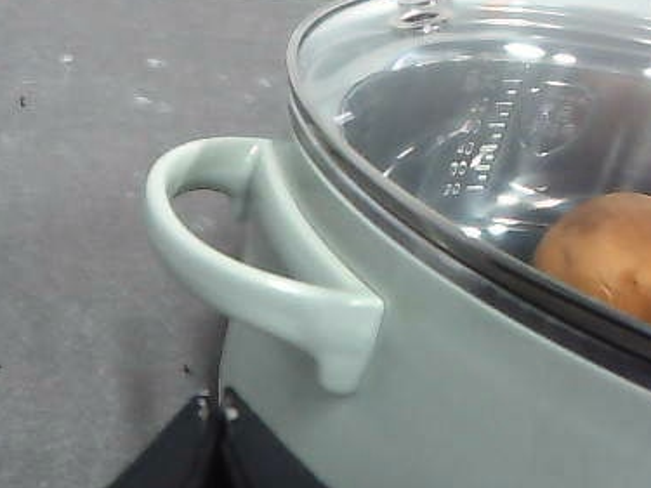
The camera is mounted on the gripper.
For the arm to point straight at the lid @ x=474, y=110, its up/down shift in the gripper's own frame is 0.021 meters up.
To center on the lid @ x=474, y=110, the arm must translate right.
The along-axis distance from the fingertips to the lid @ x=474, y=110 works out to 0.169 meters.
